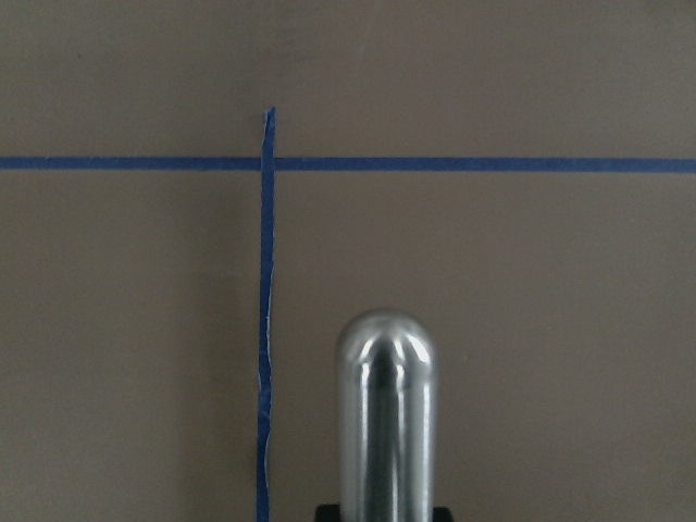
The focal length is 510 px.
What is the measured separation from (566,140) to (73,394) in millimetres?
399

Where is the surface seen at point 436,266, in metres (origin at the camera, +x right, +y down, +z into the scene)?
(0.062, 0.002, 0.356)

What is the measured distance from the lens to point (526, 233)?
0.354m

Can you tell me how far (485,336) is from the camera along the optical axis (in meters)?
0.353

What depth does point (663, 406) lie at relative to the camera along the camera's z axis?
344 mm

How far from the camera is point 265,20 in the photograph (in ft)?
1.219

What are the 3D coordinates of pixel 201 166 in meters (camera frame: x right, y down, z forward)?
(-0.107, -0.071, 0.370)

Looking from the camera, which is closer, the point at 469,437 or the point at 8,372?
the point at 469,437

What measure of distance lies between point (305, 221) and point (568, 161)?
189 millimetres

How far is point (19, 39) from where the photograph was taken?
0.384 m

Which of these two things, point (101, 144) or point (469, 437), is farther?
point (101, 144)

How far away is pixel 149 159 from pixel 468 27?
25.0 cm

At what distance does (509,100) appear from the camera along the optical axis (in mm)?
358

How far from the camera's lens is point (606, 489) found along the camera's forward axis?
1.133ft

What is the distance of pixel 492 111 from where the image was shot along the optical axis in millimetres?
358

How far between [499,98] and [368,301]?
0.563 feet

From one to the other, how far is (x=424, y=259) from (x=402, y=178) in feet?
0.195

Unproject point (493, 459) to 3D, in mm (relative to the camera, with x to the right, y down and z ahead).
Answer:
(100, 136, 351)

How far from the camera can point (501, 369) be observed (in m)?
0.352

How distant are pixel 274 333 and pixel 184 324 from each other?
6.7 cm
